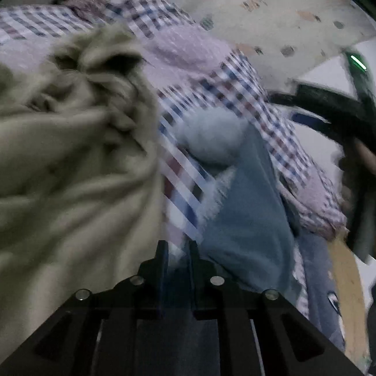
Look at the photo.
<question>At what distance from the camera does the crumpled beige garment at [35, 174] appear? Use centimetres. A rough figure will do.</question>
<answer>Roughly 6 cm.</answer>
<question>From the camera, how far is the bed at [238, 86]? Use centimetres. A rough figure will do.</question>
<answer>Roughly 51 cm.</answer>
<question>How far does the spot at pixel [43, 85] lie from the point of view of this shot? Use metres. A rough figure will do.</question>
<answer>Roughly 0.08 m.</answer>
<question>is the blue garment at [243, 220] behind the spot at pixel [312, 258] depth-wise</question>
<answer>No.</answer>
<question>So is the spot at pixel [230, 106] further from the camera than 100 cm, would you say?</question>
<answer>No.</answer>
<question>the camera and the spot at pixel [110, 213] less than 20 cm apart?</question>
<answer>Yes.</answer>
